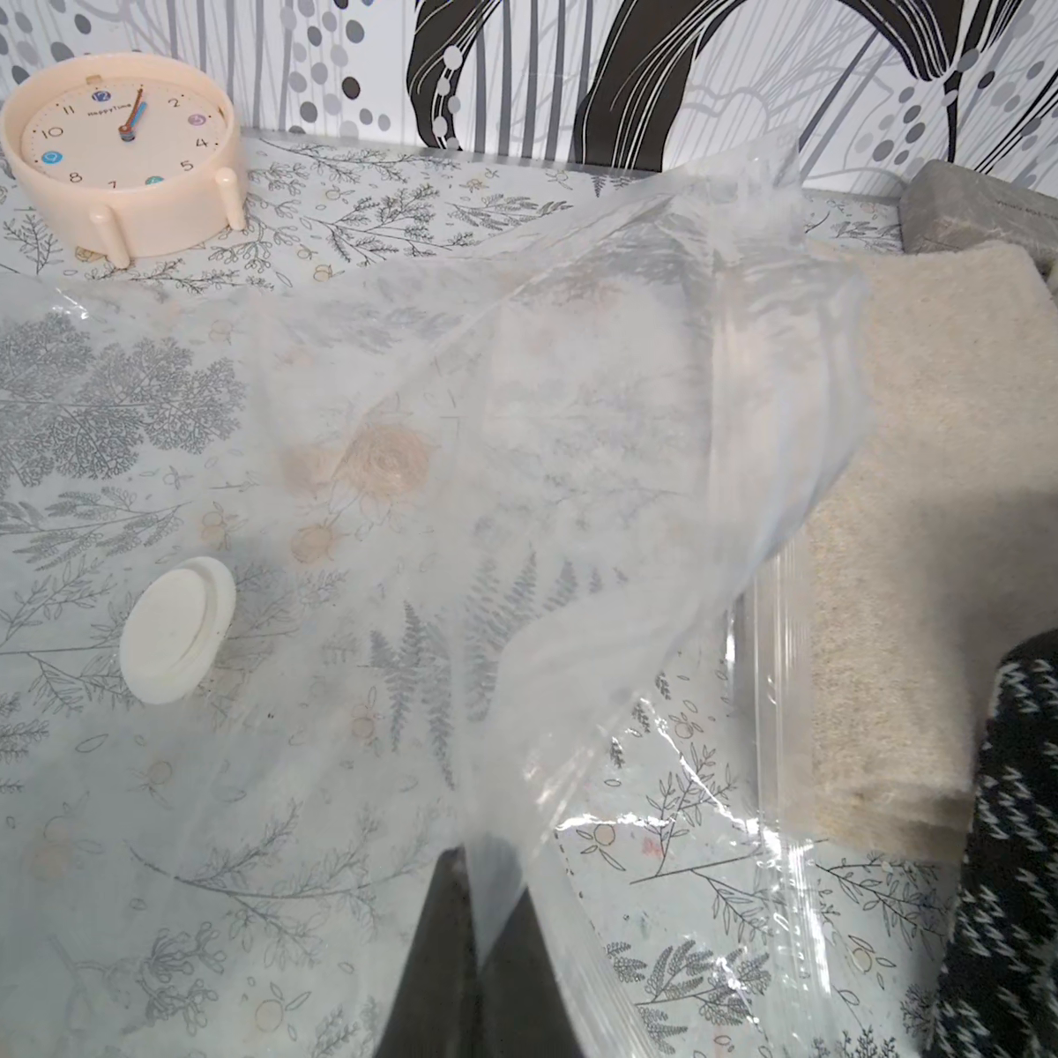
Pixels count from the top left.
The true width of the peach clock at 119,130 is 12.1 centimeters.
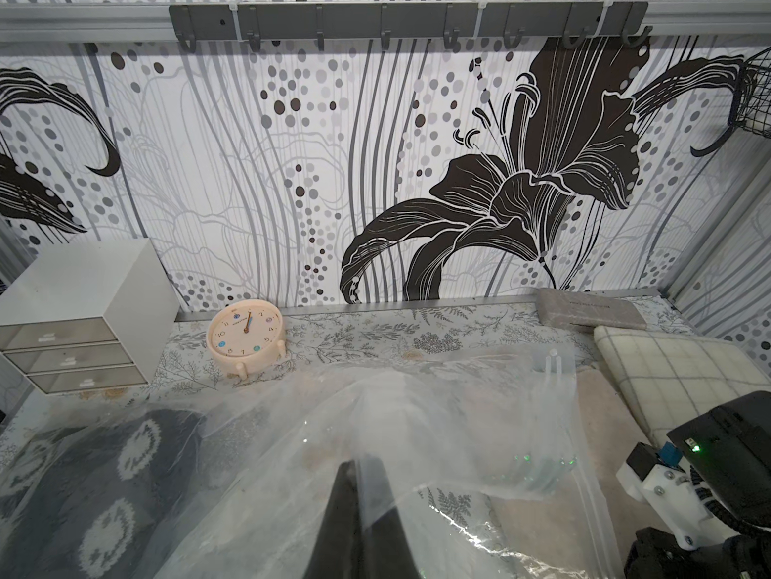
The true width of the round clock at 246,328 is 12.1 centimeters.
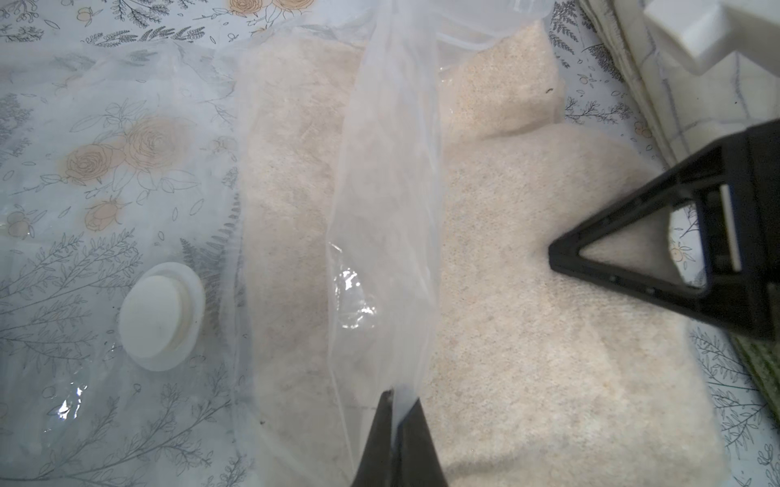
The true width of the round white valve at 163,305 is 4.8 centimeters.
